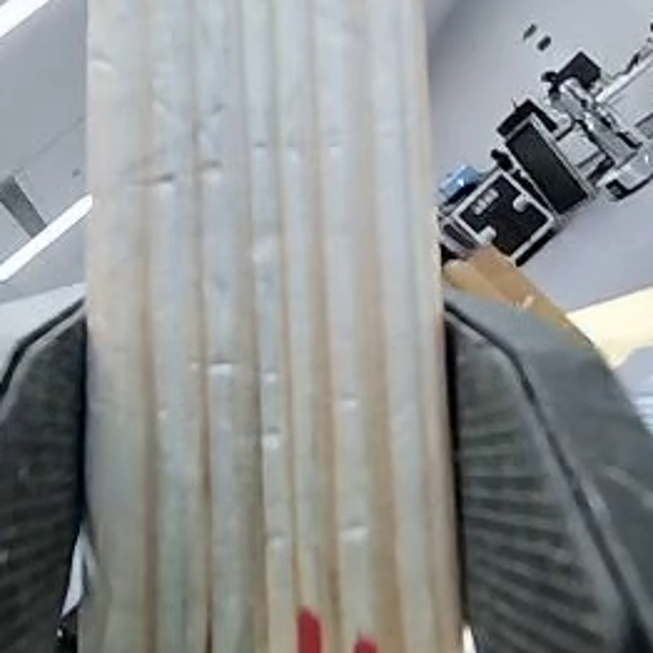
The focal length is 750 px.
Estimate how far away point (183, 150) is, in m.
0.083
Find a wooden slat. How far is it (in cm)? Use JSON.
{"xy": [267, 429], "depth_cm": 7.9}
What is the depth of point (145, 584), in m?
0.077
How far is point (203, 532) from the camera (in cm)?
7.8
